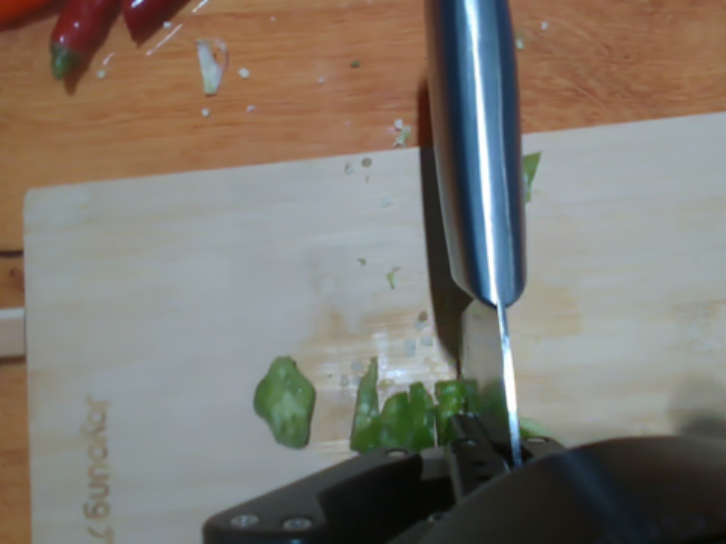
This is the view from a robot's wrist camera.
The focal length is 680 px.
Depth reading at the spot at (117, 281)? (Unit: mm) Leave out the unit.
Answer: 268
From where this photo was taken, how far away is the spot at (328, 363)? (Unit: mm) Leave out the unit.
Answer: 260
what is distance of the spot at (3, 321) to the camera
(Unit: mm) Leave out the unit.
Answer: 267
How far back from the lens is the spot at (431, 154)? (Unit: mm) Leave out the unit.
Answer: 271
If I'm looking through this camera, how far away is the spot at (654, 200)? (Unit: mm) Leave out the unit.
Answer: 266
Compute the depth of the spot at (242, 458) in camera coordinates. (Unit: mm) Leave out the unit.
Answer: 255
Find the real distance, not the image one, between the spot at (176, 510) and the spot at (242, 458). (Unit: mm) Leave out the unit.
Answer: 30
